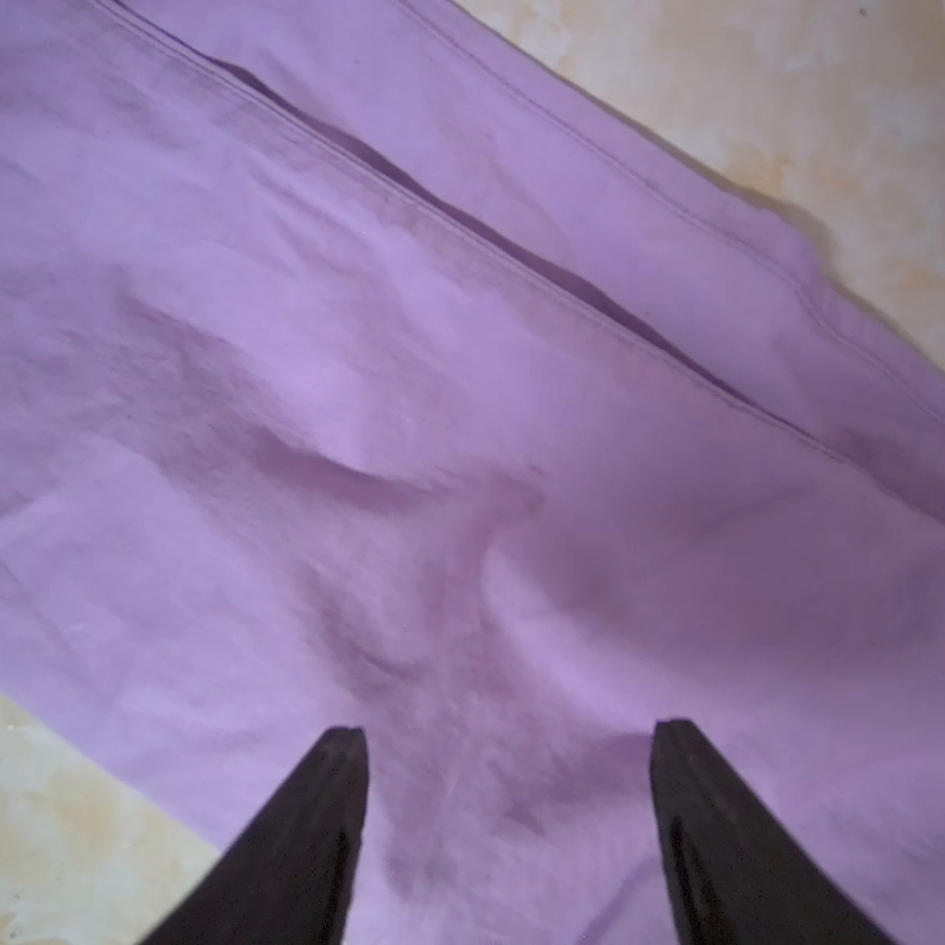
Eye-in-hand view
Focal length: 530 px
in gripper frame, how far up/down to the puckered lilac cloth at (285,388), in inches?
Up: 1.5 in.

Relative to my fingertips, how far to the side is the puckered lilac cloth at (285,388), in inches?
Left: 2.6 in.

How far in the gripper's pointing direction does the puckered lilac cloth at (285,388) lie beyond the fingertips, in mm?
88 mm.

